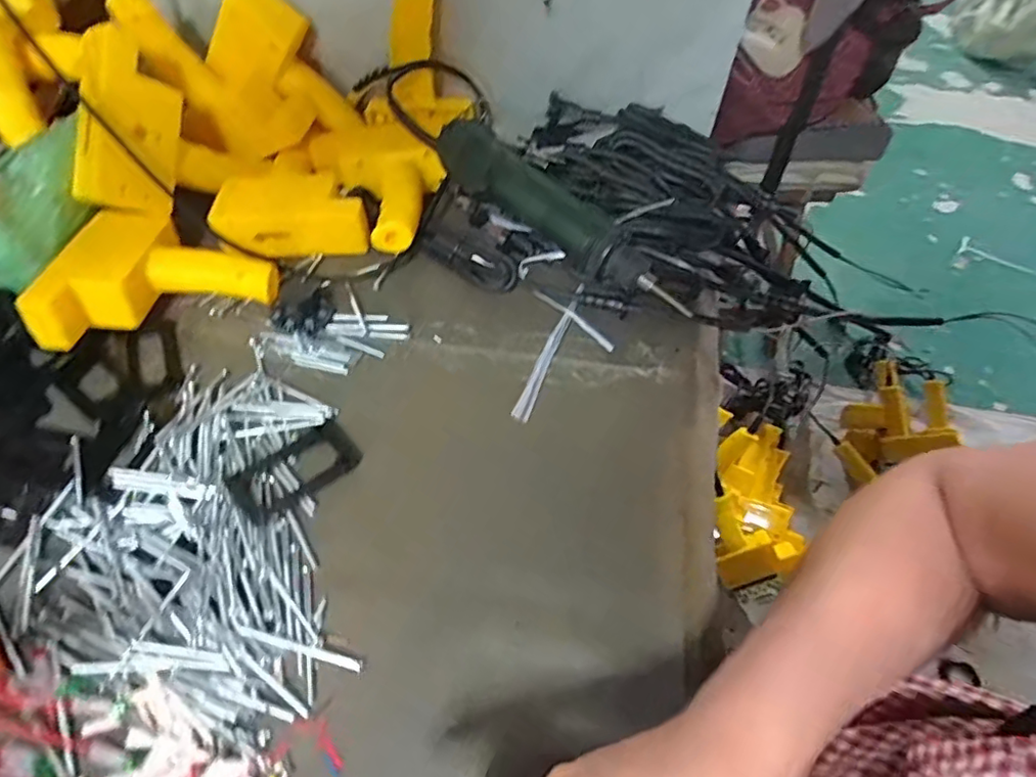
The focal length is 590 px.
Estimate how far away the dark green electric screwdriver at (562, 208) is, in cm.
46.3
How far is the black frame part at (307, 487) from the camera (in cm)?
38.4
